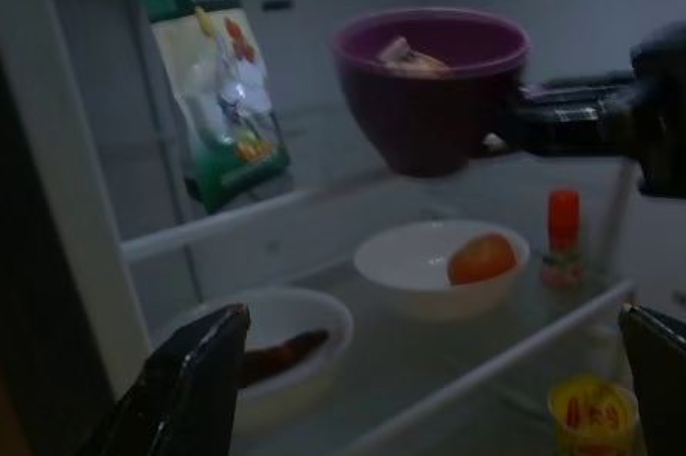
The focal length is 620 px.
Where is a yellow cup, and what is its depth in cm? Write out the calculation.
Pixel: (595, 412)
Endpoints: (557, 438), (634, 438)
Span in the image = 634 - 557 = 77 px
True span ≈ 6.4 cm
Distance = focal length * true span / span in the image = 620 * 6.4 / 77 = 51.5 cm
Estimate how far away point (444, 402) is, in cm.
44.0
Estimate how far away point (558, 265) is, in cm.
55.2
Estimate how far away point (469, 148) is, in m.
0.299
